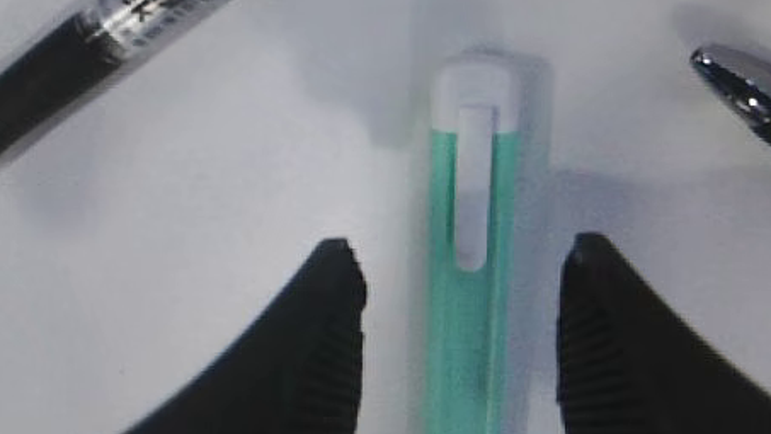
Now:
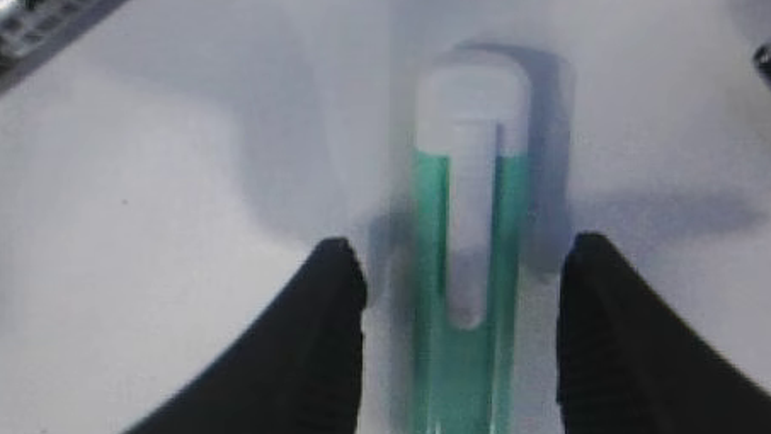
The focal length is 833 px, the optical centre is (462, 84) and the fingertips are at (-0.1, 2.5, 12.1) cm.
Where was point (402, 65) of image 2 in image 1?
[419, 67]
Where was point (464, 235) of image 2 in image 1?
[468, 194]
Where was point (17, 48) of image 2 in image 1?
[127, 50]
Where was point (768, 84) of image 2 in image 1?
[702, 78]
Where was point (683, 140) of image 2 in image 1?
[639, 124]
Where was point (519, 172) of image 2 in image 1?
[511, 145]
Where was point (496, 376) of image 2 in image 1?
[494, 315]
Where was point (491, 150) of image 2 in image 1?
[489, 128]
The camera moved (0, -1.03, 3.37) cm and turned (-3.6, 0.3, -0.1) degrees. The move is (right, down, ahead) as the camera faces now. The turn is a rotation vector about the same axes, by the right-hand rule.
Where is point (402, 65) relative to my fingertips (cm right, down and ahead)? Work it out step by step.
In image 1: (419, 67)
Lens distortion: small
Without the rotation = (419, 67) rotated by (3.6, -0.3, 0.1) degrees = (415, 14)
Shift in y = 14 - 65 = -51 px
Pixels from centre = 14 - 84 = -70 px
Depth = (focal length * move down - pixels from centre * move ahead) / shift = (833 * (-1.03) - (-70) * 3.37) / (-51) = (-857.99 - (-235.9)) / (-51) = -622.09 / (-51) = 12.2 cm
Right of the camera = (x - centre x) * depth / focal length = (402 - 462) * 12.2 / 833 = -0.9 cm
Down from the camera = (y - centre y) * depth / focal length = (65 - 84) * 12.2 / 833 = -0.3 cm
From the fingertips = (right, down, depth) - fingertips = (-0.9, -0.3, 12.2) - (-0.1, 2.5, 12.1) = (-0.8, -2.8, 0.1) cm
Is that point where the fingertips would close? no
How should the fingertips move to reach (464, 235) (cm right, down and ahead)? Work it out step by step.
In image 1: (468, 194)
Lens distortion: small
Without the rotation = (468, 194) rotated by (3.6, -0.3, 0.1) degrees = (463, 141)
Shift in y = 141 - 235 = -94 px
Pixels from centre = 141 - 84 = 57 px
Depth = (focal length * move down - pixels from centre * move ahead) / shift = (833 * (-1.03) - 57 * 3.37) / (-94) = (-857.99 - 192.09) / (-94) = -1050.08 / (-94) = 11.2 cm
Right of the camera = (x - centre x) * depth / focal length = (464 - 462) * 11.2 / 833 = 0.0 cm
Down from the camera = (y - centre y) * depth / focal length = (235 - 84) * 11.2 / 833 = 2.0 cm
From the fingertips = (right, down, depth) - fingertips = (0.0, 2.0, 11.2) - (-0.1, 2.5, 12.1) = (0.1, -0.5, -0.9) cm
Is that point where the fingertips would close? yes
